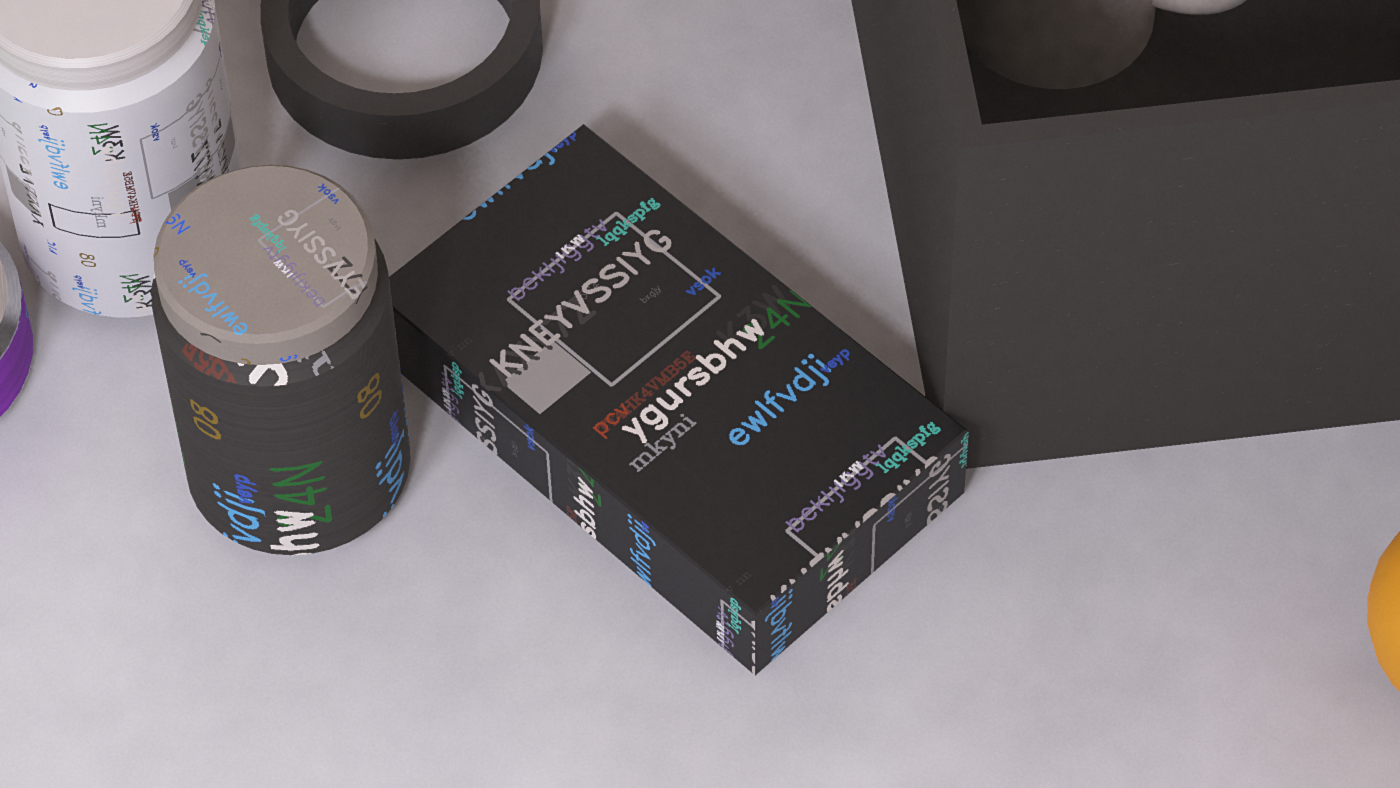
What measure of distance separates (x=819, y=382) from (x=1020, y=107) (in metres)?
0.157

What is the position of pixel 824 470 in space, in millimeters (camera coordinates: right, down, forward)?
(39, 24, 1333)

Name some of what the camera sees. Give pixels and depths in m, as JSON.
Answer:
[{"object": "box", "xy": [673, 397], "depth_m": 1.349}]

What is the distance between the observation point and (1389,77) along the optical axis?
1461 millimetres

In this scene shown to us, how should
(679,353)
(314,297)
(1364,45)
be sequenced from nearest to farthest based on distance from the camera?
1. (314,297)
2. (679,353)
3. (1364,45)

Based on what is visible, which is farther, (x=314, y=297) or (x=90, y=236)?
(x=90, y=236)

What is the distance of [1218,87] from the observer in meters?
1.459

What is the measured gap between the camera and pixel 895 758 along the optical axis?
1318 millimetres

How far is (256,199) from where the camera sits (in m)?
1.291

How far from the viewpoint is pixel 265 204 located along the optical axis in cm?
129.0

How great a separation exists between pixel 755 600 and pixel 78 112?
0.256 metres

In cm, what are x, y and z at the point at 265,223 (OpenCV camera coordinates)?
(-13.0, -5.1, 128.6)

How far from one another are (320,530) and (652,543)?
0.346 ft

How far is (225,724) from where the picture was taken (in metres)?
1.328

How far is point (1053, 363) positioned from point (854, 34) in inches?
7.59

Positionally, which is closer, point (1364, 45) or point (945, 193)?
point (945, 193)

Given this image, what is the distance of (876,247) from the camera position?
142.7 cm

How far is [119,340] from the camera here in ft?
4.626
